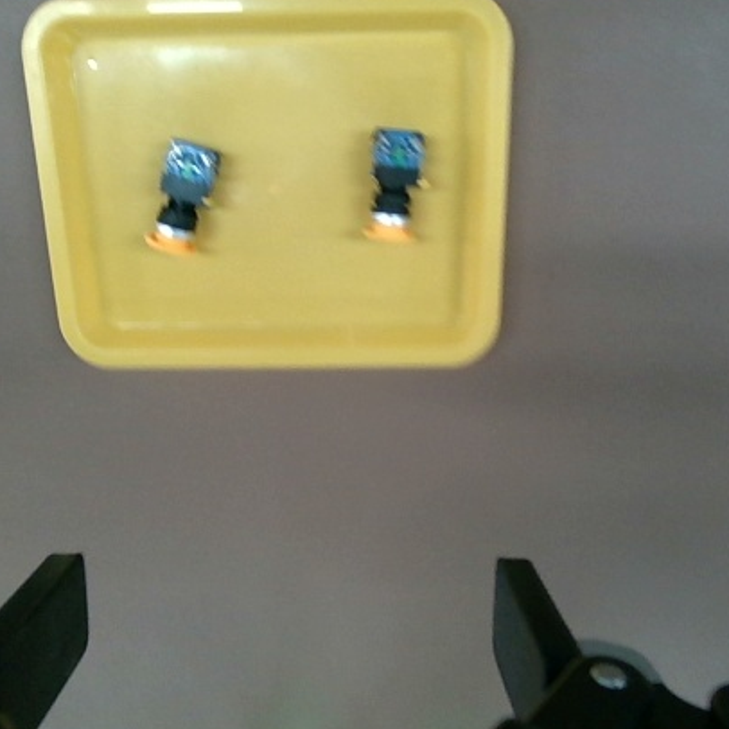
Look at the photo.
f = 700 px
1. Is the tray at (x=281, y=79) less than 1000mm from where the fingers end? Answer yes or no.
Yes
